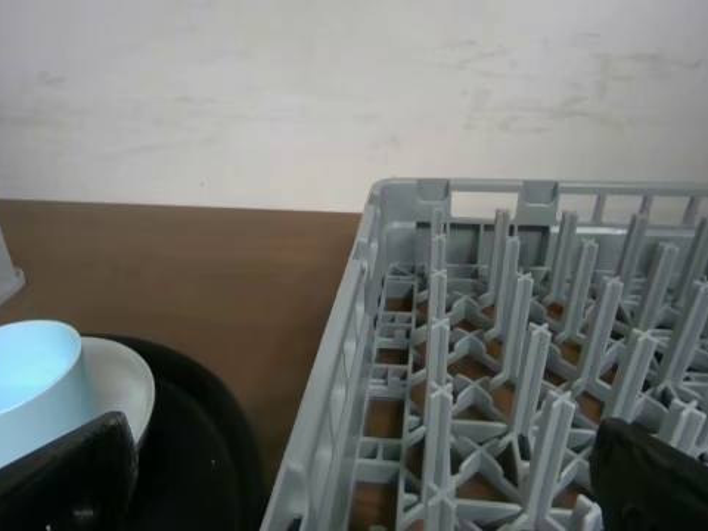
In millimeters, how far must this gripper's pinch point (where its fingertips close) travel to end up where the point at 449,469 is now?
179

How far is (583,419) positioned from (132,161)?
631 millimetres

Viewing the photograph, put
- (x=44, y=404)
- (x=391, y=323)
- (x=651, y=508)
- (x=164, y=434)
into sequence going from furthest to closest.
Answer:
(x=391, y=323)
(x=164, y=434)
(x=44, y=404)
(x=651, y=508)

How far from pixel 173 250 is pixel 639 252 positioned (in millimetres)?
485

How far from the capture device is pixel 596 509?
22.6 cm

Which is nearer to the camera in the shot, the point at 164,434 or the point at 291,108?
the point at 164,434

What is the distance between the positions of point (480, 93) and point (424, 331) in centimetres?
31.3

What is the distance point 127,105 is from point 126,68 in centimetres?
4.6

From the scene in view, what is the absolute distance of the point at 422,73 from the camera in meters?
0.547

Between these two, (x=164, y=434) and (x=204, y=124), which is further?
(x=204, y=124)

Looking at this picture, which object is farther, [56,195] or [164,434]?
[56,195]

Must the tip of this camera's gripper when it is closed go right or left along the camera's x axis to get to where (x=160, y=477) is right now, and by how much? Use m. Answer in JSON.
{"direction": "left", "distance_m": 0.118}

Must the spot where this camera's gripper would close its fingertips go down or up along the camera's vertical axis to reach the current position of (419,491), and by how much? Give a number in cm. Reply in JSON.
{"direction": "down", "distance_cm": 8.9}

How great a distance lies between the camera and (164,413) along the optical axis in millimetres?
333

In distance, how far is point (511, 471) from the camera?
0.882ft

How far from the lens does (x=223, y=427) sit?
0.311 metres

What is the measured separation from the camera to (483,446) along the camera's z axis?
0.919ft

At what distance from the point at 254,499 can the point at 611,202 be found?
531mm

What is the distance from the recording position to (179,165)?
65.7 centimetres

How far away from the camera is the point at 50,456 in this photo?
0.073 m

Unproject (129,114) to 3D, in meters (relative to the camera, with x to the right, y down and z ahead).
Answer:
(-0.297, -0.200, 0.632)

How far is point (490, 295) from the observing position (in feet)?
1.378

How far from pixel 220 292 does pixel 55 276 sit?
0.196 m

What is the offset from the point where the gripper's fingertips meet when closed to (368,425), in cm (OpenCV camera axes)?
(0.8, 6.9, 21.5)

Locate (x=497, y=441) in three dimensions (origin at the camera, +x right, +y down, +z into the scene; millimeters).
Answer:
(85, 104, 281)

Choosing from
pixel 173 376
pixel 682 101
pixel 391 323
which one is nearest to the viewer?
pixel 173 376

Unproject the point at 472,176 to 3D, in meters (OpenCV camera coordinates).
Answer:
(0.149, -0.111, 0.595)
